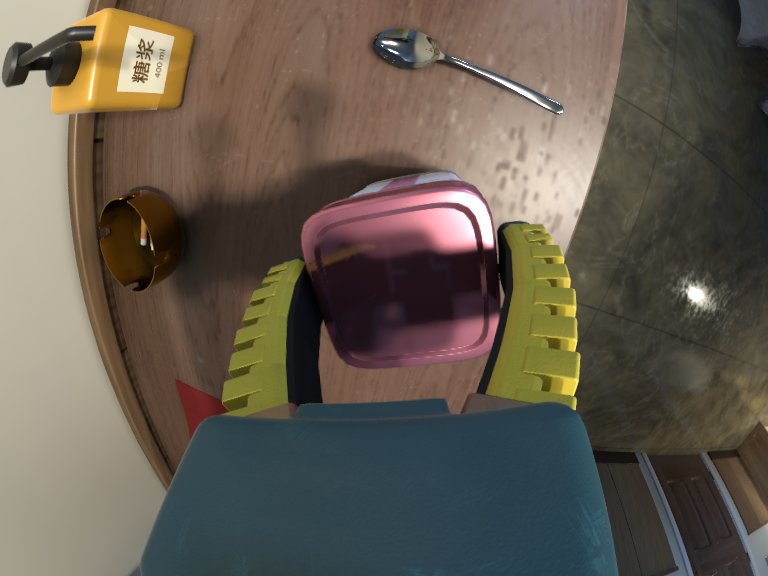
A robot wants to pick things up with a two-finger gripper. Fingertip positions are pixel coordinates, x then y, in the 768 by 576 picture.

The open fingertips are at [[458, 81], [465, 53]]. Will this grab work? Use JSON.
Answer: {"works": true}

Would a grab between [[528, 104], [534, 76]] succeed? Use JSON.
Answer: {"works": false, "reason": "slips"}

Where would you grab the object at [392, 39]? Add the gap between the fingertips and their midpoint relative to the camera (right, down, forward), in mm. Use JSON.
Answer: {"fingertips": [[453, 83], [461, 49]], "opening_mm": 28, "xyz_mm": [50, -150, 176]}

